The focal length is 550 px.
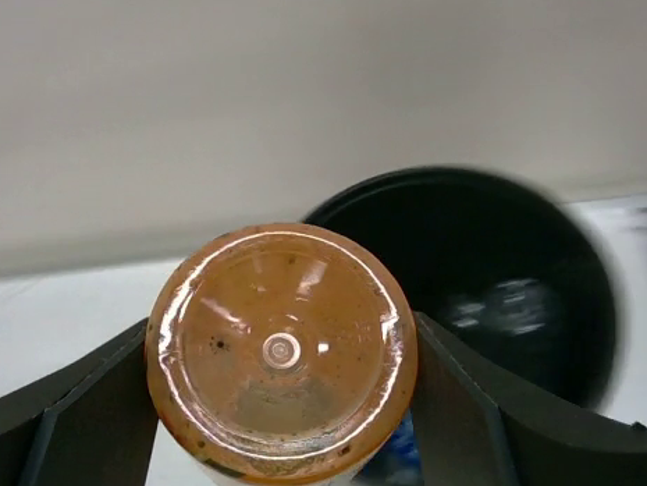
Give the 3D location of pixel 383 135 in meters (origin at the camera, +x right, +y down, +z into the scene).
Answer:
(0.068, -0.122, 0.634)

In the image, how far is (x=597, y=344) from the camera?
332mm

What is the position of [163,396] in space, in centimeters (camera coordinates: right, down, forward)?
(-3.5, 3.3, 11.7)

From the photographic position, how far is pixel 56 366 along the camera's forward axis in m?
0.75

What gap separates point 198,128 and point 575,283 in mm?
441

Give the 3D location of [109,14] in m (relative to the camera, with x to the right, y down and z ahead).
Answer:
(-0.206, -0.220, 0.524)

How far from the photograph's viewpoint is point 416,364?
0.12 metres

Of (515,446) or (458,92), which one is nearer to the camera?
(515,446)

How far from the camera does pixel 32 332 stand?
797 mm

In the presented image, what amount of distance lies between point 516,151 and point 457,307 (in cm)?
25.2

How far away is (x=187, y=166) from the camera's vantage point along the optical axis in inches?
27.07

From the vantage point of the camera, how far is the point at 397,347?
12.6 cm

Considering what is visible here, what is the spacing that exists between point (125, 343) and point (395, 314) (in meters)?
0.06

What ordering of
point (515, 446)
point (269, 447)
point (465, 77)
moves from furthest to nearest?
point (465, 77) > point (269, 447) > point (515, 446)

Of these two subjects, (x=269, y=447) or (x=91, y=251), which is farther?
(x=91, y=251)

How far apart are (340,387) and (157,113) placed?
1.840 ft

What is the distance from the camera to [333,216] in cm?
43.5

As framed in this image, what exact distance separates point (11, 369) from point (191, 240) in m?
0.32

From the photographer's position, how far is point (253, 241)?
13.8 cm

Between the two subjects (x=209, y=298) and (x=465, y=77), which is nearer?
(x=209, y=298)

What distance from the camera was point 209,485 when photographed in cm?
59.5

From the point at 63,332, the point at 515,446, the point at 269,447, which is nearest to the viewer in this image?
the point at 515,446

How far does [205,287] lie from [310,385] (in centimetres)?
3.4
